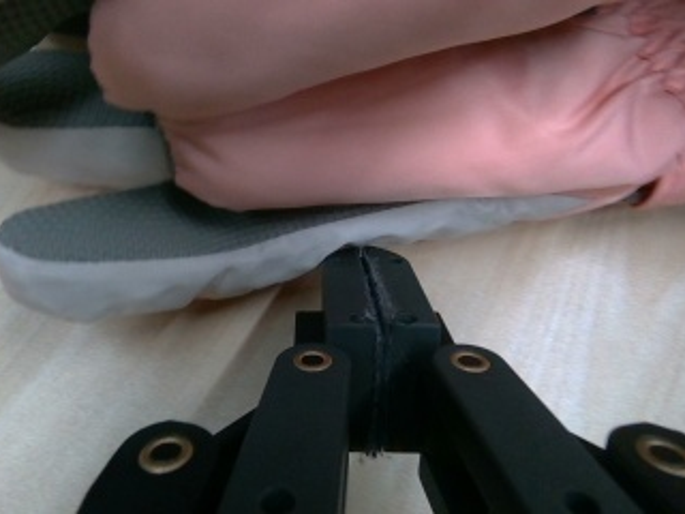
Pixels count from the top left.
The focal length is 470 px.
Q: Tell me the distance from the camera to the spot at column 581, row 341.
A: 11.7 cm
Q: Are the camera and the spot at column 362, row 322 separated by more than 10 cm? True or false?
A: false
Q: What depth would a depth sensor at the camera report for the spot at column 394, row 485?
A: 9.6 cm
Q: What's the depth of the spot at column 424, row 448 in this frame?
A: 7.7 cm
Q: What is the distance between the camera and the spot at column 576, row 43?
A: 9.9 cm
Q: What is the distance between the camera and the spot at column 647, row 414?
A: 11.2 cm
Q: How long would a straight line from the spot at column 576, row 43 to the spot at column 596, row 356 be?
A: 7.2 cm
